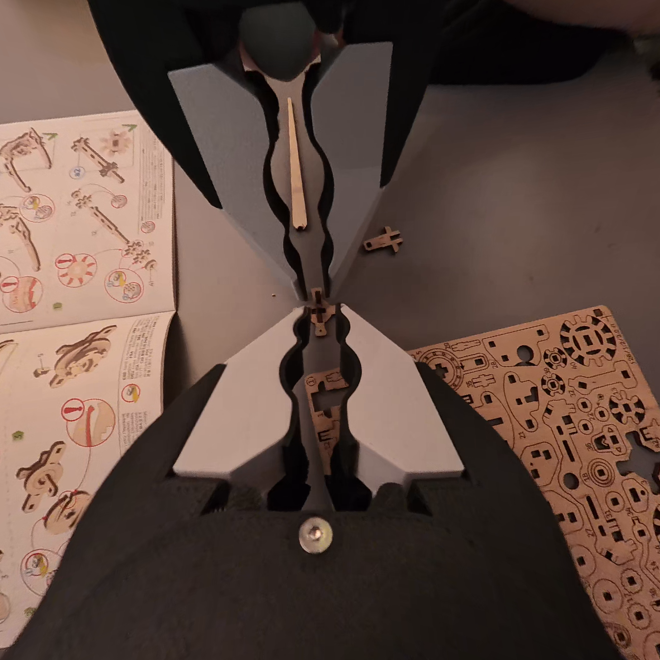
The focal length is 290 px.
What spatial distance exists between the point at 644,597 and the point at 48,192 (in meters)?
0.39

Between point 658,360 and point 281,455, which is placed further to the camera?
point 658,360

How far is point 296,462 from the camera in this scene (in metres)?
0.15

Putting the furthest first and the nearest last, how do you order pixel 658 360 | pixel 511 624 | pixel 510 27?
1. pixel 510 27
2. pixel 658 360
3. pixel 511 624

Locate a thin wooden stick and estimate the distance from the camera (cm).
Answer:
(297, 168), 18.9 cm

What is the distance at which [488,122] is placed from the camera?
0.21 meters

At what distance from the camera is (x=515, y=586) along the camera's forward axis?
0.145 feet

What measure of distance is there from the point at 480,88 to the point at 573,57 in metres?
0.06

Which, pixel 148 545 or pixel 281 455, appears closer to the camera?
pixel 148 545

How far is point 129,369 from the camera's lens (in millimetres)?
140

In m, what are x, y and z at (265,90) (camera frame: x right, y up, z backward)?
(-0.022, 0.078, -0.095)

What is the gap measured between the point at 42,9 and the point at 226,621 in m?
0.41

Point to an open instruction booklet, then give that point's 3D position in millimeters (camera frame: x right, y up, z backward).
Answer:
[66,287], at (-154, 24, -165)

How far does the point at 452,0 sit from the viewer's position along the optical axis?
0.21m

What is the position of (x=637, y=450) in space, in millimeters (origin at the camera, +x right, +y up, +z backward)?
(159, -63, -153)

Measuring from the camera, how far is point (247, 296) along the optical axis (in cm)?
16.9

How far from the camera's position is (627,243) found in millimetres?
184

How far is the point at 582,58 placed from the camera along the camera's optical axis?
21.0cm

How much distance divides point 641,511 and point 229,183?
0.24 meters

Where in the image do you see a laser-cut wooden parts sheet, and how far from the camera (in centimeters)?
(539, 418), 15.3 centimeters
